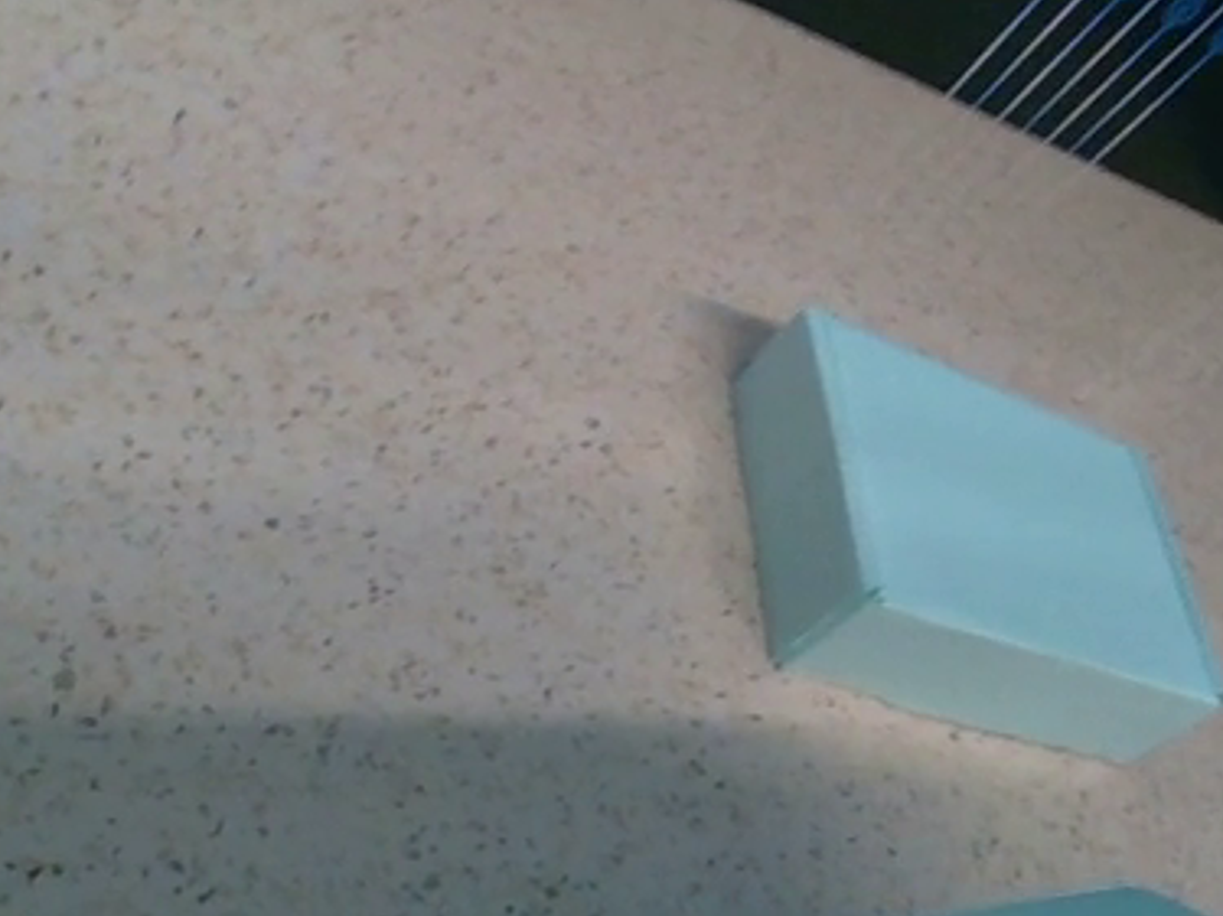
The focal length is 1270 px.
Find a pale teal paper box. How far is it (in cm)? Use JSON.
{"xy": [970, 562], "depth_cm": 35.9}
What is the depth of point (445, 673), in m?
0.298
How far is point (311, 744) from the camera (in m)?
0.271
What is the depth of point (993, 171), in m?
0.599
